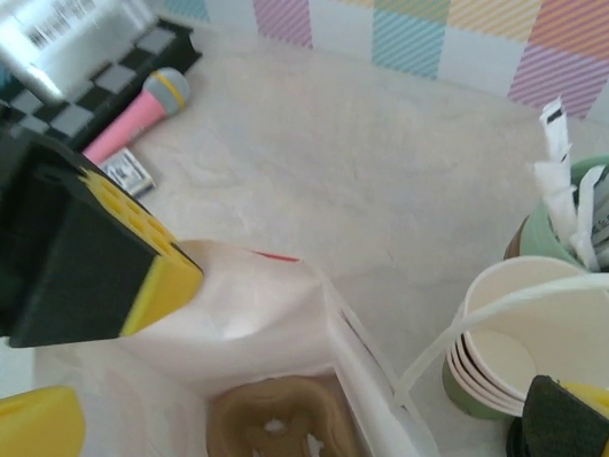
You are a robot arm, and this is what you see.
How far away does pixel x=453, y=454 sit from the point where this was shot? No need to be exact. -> Roughly 362 millimeters.
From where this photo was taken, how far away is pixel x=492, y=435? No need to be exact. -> I'd say 365 millimeters.
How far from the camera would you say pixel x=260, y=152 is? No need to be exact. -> Roughly 543 millimeters from the viewpoint.
